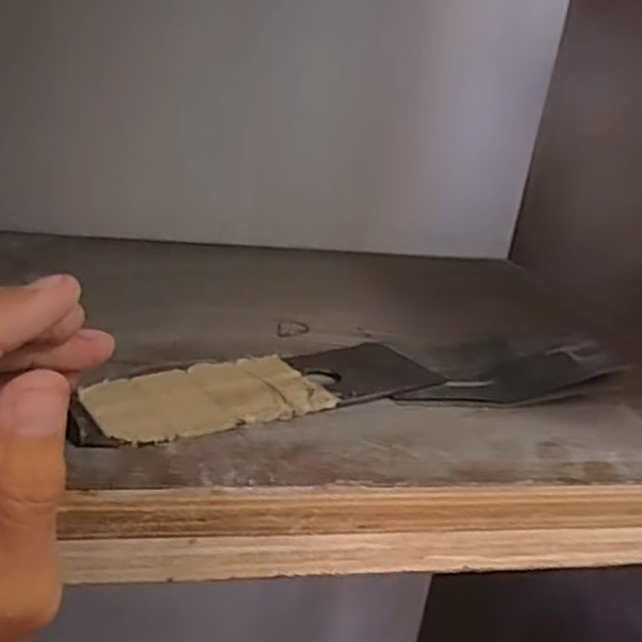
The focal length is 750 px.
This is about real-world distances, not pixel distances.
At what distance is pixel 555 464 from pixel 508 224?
13.04 inches

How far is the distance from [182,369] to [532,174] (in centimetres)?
37.5

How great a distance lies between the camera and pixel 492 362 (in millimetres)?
377

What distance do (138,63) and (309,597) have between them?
0.500 meters

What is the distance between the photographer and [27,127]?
493mm

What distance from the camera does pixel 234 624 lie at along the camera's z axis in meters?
0.705

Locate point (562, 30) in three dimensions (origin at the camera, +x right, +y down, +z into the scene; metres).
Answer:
(0.174, -0.209, 0.564)

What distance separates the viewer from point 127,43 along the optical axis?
1.667 ft

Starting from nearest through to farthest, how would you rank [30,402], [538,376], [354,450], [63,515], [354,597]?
[30,402]
[63,515]
[354,450]
[538,376]
[354,597]

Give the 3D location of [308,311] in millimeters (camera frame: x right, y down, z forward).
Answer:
(-8, -5, 431)

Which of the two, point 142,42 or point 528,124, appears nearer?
point 142,42

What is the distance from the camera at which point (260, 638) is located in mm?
714

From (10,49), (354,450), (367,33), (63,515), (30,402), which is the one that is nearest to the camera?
(30,402)

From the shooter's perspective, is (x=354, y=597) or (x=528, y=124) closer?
(x=528, y=124)

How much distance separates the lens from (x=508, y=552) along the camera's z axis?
0.297m

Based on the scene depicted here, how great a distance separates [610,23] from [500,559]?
1.277ft

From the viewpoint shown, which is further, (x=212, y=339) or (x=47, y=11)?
(x=47, y=11)

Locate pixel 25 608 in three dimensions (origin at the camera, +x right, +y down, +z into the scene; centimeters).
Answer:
(-7.6, 7.4, 18.4)

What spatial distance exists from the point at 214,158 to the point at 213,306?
15.9 cm

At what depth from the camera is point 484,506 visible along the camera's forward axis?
0.934 feet

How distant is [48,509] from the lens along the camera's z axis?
0.182m

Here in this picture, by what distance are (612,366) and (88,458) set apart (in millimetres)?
244

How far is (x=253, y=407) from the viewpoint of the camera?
11.98 inches
